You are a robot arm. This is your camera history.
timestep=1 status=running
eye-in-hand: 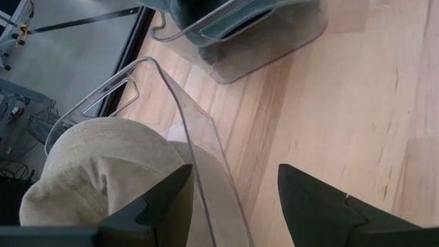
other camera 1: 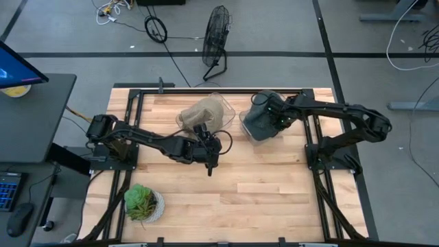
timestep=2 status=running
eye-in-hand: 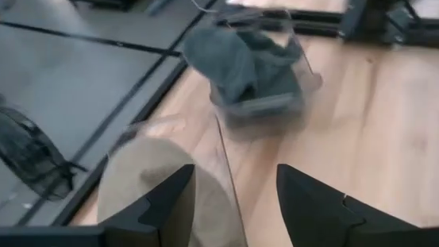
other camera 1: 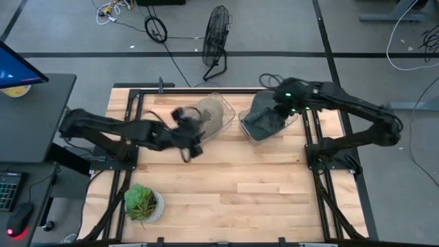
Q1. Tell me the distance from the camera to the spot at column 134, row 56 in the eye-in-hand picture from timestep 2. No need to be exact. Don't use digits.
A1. two hundred twenty-three centimetres

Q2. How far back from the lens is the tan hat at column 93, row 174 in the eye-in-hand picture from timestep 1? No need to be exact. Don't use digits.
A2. seventeen centimetres

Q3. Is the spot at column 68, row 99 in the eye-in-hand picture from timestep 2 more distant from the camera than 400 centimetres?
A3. no

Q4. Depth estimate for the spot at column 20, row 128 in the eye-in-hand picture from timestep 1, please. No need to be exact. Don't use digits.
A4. two hundred thirty-nine centimetres

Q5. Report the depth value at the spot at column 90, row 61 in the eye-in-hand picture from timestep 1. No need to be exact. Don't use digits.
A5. two hundred thirty centimetres

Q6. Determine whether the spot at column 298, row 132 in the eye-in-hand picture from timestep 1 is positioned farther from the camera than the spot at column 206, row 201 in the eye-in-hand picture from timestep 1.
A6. yes

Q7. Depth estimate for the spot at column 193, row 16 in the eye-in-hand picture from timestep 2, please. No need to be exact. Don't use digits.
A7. two hundred forty-five centimetres

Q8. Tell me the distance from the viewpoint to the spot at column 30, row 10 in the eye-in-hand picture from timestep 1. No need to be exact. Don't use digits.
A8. three hundred fifty-three centimetres

